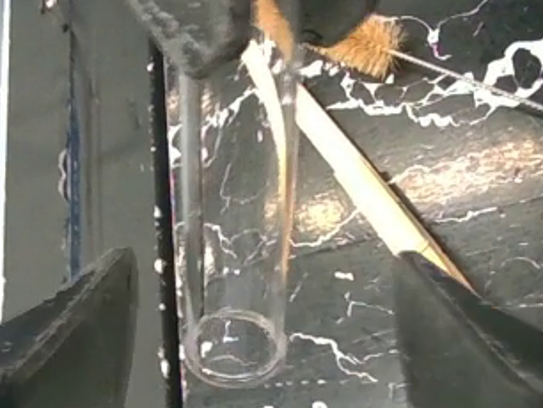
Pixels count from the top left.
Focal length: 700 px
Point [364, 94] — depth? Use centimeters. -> Roughly 30.9 cm.
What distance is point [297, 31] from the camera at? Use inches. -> Looks like 4.2 in.
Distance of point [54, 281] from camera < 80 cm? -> yes
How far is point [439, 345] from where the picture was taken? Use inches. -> 4.2 in from the camera.
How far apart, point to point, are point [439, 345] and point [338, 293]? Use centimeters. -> About 18.9 cm.
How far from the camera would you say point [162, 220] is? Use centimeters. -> About 35.6 cm from the camera.
